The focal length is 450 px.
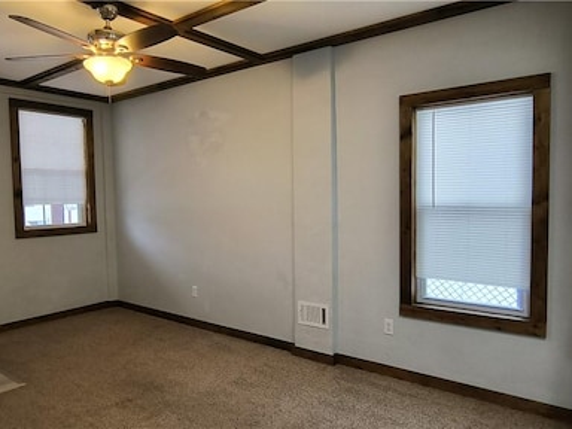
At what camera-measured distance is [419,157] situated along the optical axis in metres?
3.18

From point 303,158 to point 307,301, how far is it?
117cm

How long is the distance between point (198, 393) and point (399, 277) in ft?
5.30

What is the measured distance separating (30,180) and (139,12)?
2730 mm

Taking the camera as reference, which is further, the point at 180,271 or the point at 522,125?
the point at 180,271

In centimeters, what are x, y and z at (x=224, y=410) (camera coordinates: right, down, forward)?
(-39, 123, 281)

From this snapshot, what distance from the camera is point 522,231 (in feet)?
9.41

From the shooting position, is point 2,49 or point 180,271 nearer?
point 2,49

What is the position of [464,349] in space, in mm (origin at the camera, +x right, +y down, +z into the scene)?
(1157, 883, 3046)

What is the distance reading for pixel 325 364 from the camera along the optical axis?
11.7 ft

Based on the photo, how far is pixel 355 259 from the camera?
3.48 m

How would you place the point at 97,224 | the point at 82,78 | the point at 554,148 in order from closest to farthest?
1. the point at 554,148
2. the point at 82,78
3. the point at 97,224

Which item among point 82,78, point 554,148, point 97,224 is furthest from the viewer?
point 97,224

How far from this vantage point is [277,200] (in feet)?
12.8

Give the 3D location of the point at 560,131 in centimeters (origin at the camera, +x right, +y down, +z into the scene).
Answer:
(155, -47, 268)

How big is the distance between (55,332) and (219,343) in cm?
170

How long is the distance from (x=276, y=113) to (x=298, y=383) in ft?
7.15

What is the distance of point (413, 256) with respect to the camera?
10.5ft

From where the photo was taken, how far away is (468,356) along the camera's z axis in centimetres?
303

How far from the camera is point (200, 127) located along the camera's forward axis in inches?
175

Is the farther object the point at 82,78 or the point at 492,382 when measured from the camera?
the point at 82,78

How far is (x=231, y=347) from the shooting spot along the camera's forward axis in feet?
13.0

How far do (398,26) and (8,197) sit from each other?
3.99 metres
